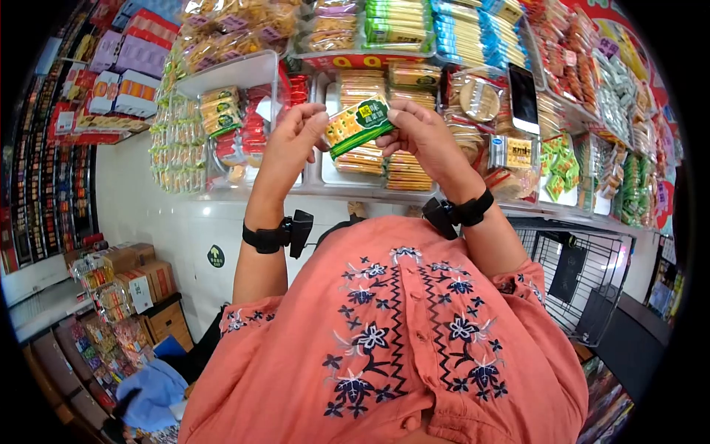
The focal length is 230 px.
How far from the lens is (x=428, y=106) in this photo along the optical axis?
45.3 centimetres

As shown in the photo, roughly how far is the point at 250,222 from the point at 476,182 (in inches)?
12.05

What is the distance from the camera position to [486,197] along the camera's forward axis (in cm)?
26.7

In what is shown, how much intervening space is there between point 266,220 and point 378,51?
37.4cm

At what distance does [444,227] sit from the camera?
1.058 feet

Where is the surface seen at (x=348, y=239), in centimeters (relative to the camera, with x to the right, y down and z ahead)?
(0.9, 2.6, 31.2)

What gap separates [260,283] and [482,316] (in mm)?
285

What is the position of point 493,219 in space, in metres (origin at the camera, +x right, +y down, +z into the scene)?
(0.210, -0.001, 0.265)

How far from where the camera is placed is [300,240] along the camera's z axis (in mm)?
333

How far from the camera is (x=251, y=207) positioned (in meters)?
0.280

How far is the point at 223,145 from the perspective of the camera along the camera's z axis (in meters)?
0.535

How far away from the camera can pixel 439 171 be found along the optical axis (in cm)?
28.1

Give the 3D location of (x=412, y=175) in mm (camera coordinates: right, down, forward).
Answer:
(153, -95, 469)

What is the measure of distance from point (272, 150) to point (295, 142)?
0.030 m

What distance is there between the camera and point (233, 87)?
0.431 m

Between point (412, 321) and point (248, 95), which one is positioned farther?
point (248, 95)

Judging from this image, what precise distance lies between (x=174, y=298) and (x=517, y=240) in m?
2.378

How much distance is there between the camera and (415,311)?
0.613ft

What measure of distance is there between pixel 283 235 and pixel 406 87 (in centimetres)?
41.2
